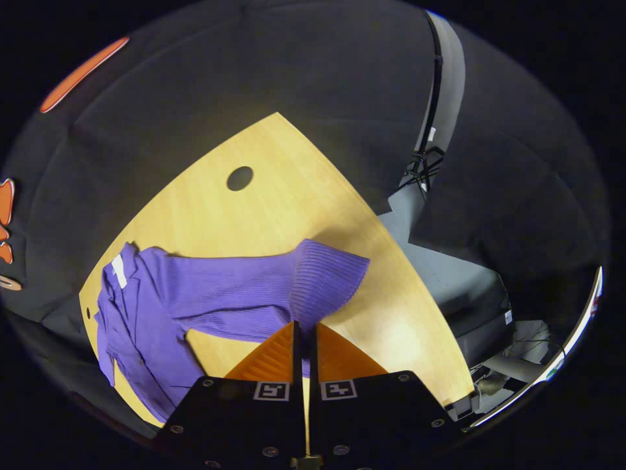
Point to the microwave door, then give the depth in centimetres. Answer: no microwave door visible
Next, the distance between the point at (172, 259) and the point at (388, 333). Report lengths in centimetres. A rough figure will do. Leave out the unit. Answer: 37
